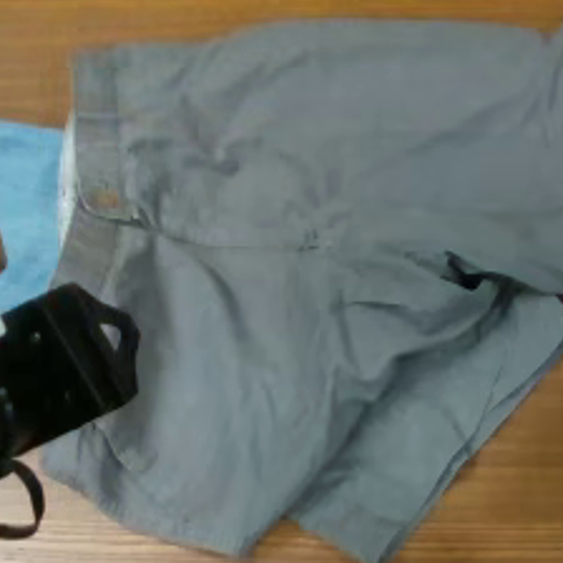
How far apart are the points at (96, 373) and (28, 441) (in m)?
0.048
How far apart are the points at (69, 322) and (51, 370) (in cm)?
2.5
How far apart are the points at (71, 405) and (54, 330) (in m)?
0.039
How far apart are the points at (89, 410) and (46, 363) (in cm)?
3.1
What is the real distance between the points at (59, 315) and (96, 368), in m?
0.036
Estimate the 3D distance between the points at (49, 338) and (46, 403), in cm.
3.3
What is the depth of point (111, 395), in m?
0.580
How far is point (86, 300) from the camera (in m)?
0.586
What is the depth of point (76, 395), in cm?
57.0
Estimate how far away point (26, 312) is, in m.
0.560
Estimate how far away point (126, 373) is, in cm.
60.3
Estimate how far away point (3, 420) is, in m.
0.536
